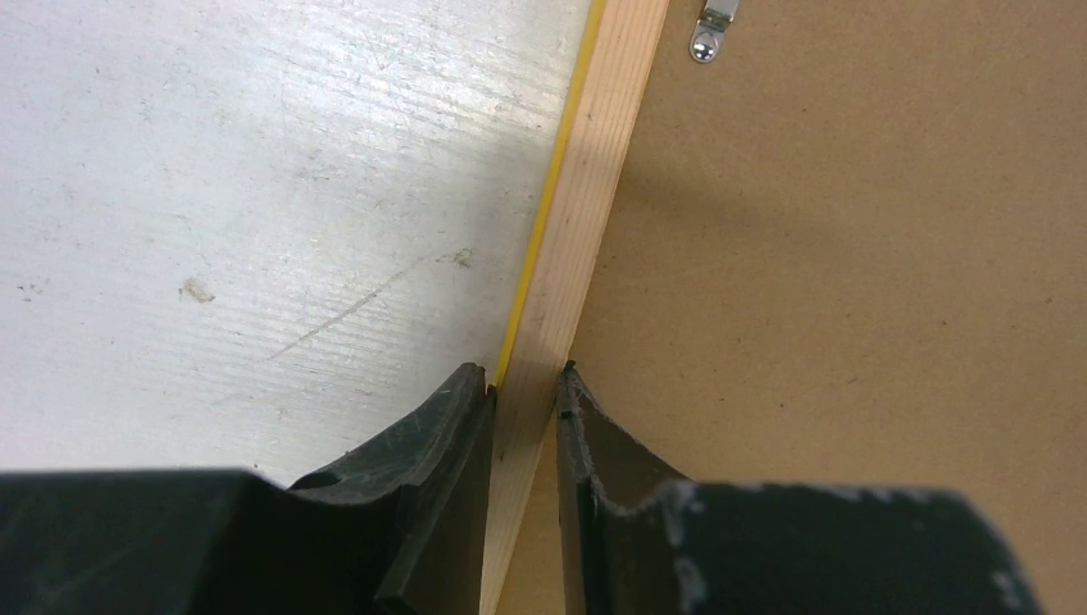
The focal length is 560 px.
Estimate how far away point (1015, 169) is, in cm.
15.4
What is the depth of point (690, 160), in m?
0.150
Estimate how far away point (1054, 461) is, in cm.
17.8
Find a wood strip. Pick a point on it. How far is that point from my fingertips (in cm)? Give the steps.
Where the fingertips would meet: pixel (521, 377), depth ≈ 14.9 cm
Wood strip: pixel (533, 355), depth ≈ 14.6 cm
Forward = object depth - fingertip depth = 14.6 - 14.9 = -0.3 cm
Right of the fingertips ≈ 0.3 cm
Down from the fingertips ≈ -0.6 cm
Total distance = √(forward² + right² + down²) = √((-0.3)² + 0.3² + (-0.6)²) = 0.7 cm
